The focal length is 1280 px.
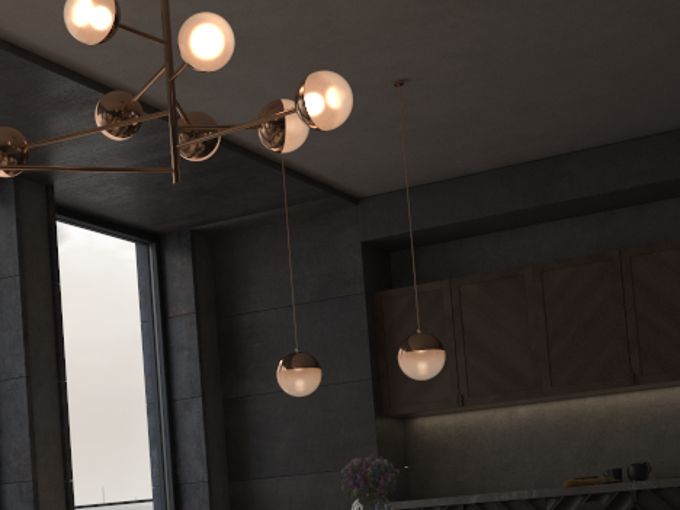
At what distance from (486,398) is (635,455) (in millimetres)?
1023

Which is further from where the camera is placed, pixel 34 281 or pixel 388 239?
pixel 388 239

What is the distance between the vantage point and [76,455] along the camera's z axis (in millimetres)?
8018

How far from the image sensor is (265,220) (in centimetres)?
918

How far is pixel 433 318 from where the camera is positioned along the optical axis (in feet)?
28.9

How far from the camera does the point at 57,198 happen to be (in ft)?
26.7

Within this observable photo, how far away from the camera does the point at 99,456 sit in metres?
8.24

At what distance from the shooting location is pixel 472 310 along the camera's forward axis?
8.68m

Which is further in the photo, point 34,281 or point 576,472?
point 576,472

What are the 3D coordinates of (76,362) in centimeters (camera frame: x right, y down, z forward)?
(-170, 68, 820)

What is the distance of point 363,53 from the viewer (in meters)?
6.40

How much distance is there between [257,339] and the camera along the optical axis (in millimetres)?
9212

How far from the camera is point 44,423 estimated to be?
7.38 metres

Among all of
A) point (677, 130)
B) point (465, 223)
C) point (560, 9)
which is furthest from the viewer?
point (465, 223)

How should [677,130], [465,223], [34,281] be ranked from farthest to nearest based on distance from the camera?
[465,223], [677,130], [34,281]

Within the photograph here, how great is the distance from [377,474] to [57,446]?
2.12 meters

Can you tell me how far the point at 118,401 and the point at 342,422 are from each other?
1.54 meters

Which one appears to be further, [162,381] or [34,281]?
[162,381]

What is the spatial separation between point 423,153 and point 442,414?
6.40 feet

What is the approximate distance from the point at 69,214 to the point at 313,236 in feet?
5.76

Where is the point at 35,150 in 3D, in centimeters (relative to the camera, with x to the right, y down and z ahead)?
(-169, -58, 717)

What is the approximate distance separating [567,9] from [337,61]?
110 cm

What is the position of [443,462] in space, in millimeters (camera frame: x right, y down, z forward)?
(730, 1449, 8956)
